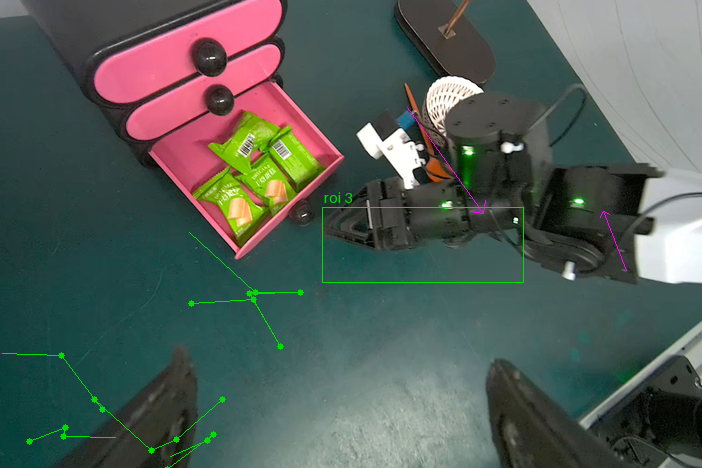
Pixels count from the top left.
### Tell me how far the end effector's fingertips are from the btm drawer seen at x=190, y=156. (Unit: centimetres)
35.2 centimetres

